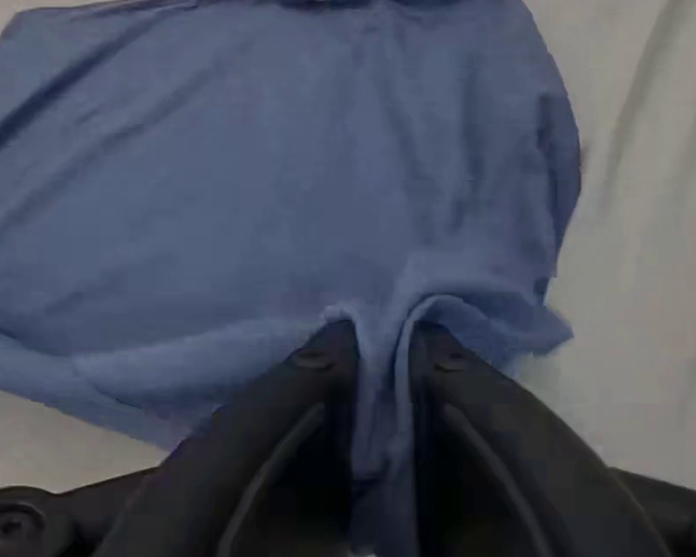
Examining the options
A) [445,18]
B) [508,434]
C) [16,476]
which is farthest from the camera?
[445,18]

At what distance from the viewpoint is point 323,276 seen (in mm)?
296

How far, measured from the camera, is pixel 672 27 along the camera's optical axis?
0.351m

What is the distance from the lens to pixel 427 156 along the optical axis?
12.60 inches

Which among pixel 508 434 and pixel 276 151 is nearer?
pixel 508 434

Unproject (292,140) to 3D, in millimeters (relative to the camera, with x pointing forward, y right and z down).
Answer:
(351, -41, -99)

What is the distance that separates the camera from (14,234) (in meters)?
0.346

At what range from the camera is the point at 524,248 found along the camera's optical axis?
0.894 feet

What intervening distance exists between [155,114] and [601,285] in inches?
14.31

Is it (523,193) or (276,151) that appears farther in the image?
(276,151)

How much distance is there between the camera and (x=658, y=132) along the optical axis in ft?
1.010

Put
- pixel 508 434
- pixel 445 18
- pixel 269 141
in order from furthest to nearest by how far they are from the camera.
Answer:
pixel 445 18
pixel 269 141
pixel 508 434

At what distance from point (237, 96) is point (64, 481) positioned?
31.4 centimetres

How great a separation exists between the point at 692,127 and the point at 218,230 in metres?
0.354

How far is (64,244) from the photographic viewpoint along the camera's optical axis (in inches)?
13.27

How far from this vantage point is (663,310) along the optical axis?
0.257 metres

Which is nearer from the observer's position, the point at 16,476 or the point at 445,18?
the point at 16,476

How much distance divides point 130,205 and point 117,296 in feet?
0.241

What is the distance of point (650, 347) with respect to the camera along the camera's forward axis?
25.0 centimetres

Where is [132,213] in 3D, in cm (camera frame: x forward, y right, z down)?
(34.2, -15.8, -4.0)

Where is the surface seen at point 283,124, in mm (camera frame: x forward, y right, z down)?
(361, -50, -114)

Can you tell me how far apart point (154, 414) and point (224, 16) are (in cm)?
38.6

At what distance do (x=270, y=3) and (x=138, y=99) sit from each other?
0.554 feet
